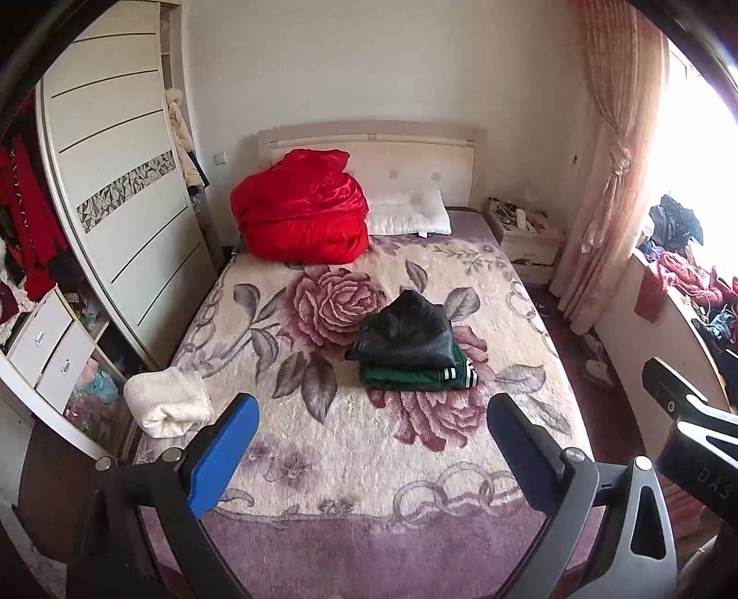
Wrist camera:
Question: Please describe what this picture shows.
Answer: The picture shows a bedroom with a floral-covered bed holding folded clothing and a red bundle, an open wardrobe on the left, a sunlit window on the right, and two gripper arms in the foreground.

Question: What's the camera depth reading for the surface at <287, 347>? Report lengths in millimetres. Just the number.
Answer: 852

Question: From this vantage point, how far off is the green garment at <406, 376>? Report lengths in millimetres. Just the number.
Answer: 723

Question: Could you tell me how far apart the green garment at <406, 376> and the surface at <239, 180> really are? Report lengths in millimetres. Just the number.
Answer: 1632

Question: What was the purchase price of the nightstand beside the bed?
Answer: The photo cannot show that.

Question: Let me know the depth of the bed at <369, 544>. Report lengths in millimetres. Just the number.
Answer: 444

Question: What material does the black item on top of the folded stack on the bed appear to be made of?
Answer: It appears to be made of leather or a leather-like material.

